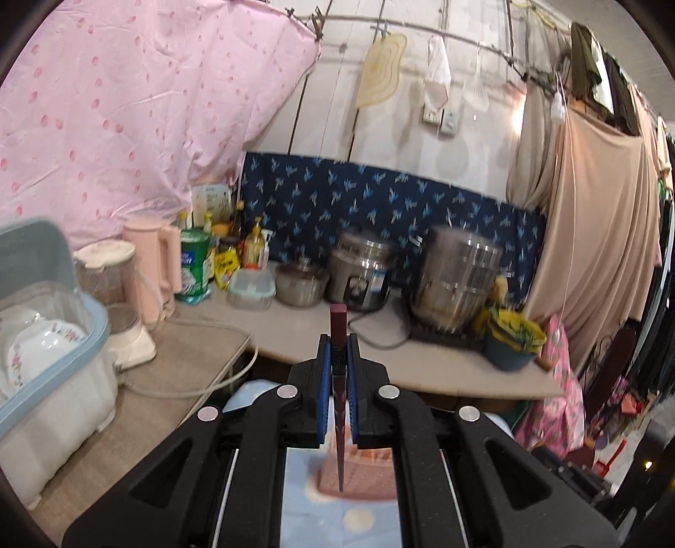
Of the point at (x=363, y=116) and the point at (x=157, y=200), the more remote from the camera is the point at (x=363, y=116).
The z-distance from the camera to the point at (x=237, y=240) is 93.9 cm.
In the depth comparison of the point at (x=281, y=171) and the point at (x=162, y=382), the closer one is the point at (x=162, y=382).
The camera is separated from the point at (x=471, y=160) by 105.3 cm.
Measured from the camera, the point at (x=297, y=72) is 94.1 cm away.
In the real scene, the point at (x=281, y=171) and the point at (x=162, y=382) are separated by 96.1 cm, point to point.
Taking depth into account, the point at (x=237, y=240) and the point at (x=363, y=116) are 79.6 cm apart.
